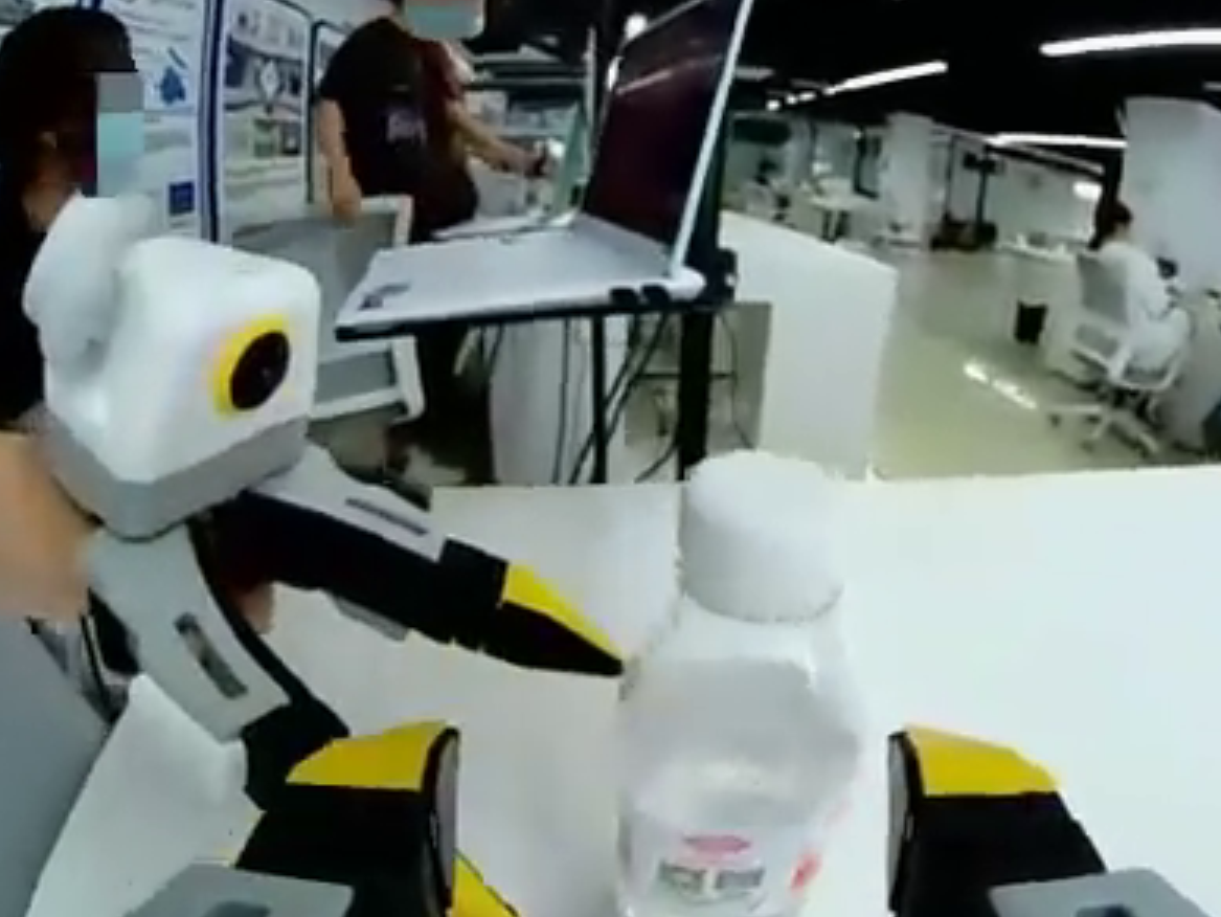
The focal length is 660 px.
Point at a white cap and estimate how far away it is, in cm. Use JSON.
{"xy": [754, 529], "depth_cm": 11.2}
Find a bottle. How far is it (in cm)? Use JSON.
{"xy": [742, 739], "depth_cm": 11.8}
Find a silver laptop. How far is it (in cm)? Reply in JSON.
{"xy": [623, 243], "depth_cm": 57.1}
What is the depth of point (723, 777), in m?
0.12
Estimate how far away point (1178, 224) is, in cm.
370.6
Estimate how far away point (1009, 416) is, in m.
3.00
